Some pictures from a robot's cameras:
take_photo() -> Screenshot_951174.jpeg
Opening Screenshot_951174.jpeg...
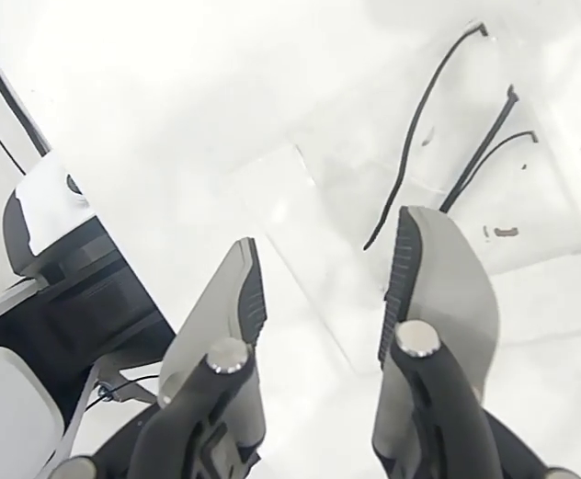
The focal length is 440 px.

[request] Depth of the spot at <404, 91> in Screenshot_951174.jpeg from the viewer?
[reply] 15.3 cm
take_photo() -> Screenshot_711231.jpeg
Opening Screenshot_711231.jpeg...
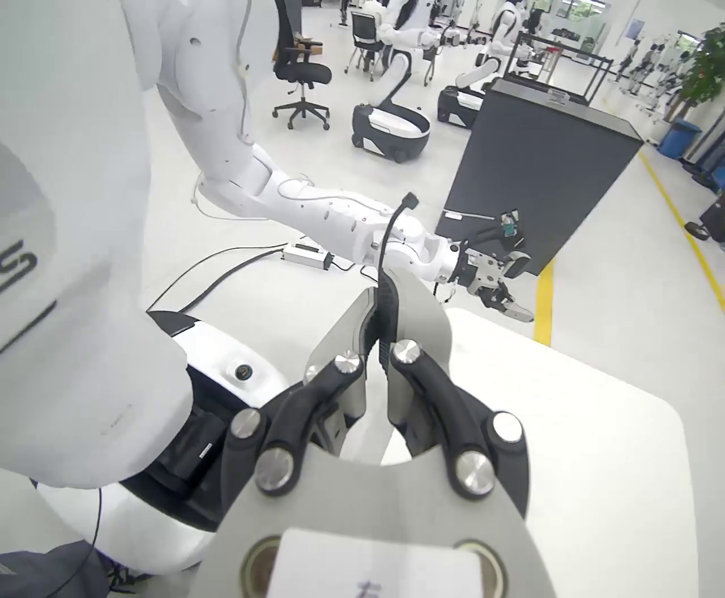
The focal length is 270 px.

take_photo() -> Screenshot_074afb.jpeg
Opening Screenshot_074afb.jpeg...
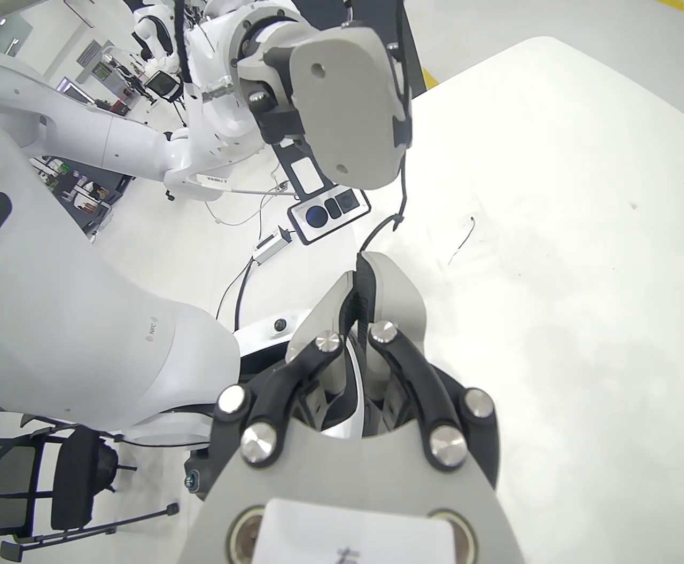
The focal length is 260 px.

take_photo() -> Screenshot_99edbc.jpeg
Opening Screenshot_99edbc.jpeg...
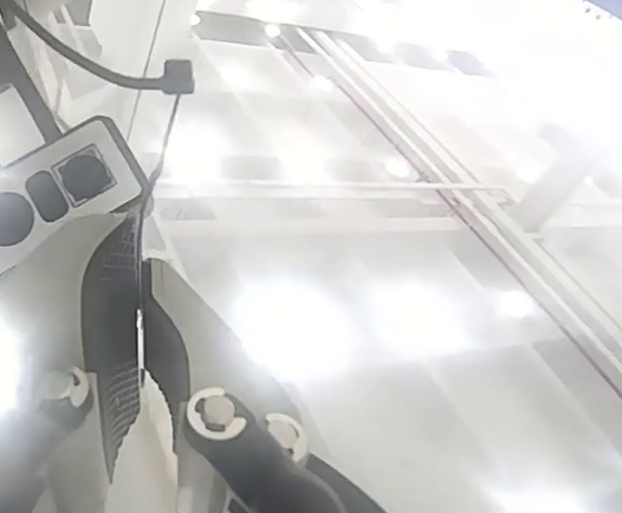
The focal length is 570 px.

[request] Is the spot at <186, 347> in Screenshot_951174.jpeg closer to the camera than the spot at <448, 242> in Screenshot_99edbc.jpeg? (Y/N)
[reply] Y
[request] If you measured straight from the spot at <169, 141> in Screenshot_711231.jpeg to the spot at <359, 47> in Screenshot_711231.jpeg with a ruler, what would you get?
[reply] 288.0 cm
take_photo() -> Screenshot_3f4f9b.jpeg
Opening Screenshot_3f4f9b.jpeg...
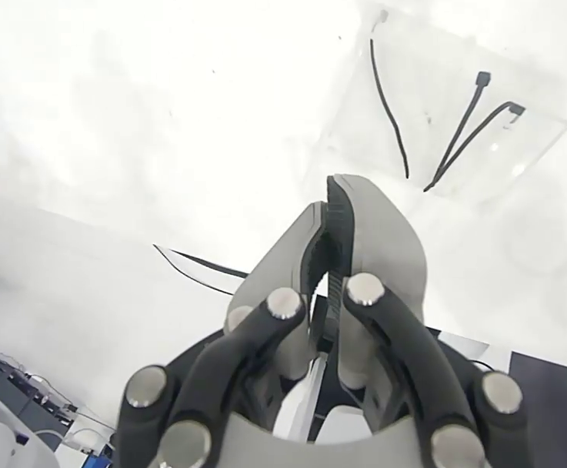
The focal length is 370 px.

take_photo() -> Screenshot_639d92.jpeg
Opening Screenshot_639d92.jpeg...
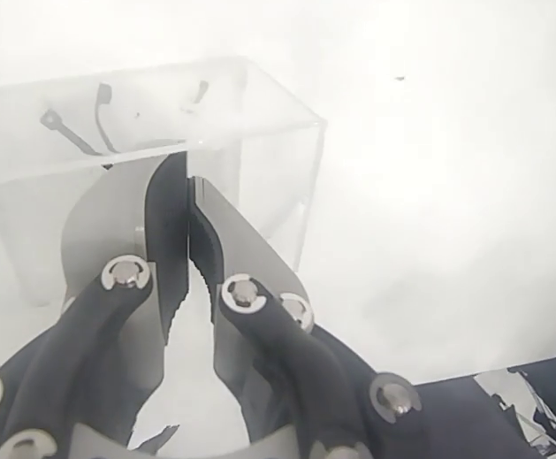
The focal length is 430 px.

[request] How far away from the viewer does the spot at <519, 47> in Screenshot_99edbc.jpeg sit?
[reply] 710.0 cm
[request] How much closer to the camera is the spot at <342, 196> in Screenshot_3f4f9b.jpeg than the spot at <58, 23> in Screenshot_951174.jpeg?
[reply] 9.6 cm
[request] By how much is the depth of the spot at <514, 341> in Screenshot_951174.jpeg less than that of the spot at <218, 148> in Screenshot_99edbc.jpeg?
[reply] 654.9 cm
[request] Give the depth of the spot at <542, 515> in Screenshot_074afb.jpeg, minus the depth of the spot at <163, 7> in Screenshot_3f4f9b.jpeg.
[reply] 5.4 cm
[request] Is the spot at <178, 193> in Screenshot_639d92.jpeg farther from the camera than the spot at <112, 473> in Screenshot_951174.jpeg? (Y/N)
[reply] Y
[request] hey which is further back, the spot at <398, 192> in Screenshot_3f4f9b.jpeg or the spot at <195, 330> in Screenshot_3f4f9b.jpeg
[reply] the spot at <195, 330> in Screenshot_3f4f9b.jpeg
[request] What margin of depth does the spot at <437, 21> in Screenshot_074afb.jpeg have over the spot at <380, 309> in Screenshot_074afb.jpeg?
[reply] 211.9 cm
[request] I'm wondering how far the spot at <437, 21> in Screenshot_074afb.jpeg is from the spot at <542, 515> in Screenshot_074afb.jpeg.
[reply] 322.9 cm
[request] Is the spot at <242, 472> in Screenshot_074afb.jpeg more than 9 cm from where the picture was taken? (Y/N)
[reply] N
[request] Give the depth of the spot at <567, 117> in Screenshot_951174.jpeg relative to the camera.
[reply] 13.4 cm
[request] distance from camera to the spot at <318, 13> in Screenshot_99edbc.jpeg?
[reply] 806.0 cm
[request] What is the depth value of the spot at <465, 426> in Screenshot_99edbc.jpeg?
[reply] 505.2 cm
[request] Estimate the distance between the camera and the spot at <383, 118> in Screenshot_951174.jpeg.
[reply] 16.0 cm
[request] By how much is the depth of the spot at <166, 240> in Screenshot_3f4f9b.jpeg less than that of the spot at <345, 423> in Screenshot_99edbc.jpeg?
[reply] 439.1 cm
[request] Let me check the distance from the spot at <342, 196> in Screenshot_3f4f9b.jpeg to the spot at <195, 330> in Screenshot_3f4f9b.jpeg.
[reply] 225.4 cm
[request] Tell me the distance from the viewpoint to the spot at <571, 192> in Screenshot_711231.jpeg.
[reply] 138.0 cm
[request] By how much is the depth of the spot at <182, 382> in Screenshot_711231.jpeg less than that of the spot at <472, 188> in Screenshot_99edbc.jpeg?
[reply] 653.3 cm
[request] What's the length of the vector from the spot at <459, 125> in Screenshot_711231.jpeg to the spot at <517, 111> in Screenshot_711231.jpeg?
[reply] 261.0 cm
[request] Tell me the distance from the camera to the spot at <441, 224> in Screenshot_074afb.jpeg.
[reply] 46.0 cm
